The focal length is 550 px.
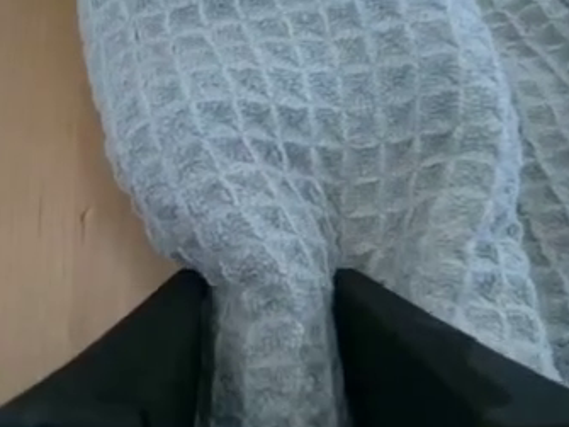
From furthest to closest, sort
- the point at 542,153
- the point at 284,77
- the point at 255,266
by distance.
the point at 542,153 > the point at 284,77 > the point at 255,266

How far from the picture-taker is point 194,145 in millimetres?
110

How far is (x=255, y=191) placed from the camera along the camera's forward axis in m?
0.109

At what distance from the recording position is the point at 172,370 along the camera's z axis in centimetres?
7.4

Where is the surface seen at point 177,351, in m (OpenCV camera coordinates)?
(-0.015, 0.020, 0.078)

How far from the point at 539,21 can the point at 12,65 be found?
142 millimetres

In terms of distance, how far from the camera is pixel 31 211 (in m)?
0.103

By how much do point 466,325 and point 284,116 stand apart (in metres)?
0.055

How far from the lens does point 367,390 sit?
0.089 meters

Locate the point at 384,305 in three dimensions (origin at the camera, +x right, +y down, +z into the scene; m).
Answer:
(0.016, 0.015, 0.091)

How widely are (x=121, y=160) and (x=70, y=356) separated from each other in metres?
0.039

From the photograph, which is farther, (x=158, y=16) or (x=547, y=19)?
(x=547, y=19)

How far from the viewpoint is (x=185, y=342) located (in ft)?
0.272

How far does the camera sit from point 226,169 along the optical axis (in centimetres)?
10.9

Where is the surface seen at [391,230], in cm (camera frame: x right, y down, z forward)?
(2.2, 0.4, 12.2)

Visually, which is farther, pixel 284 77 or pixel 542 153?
pixel 542 153

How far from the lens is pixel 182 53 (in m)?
0.118

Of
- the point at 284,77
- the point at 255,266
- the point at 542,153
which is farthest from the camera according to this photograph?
the point at 542,153

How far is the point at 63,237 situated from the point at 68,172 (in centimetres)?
1.4

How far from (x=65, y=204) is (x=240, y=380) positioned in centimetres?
4.8

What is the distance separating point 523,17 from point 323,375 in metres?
0.122

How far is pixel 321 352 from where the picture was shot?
101mm

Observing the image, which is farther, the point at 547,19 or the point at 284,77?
the point at 547,19
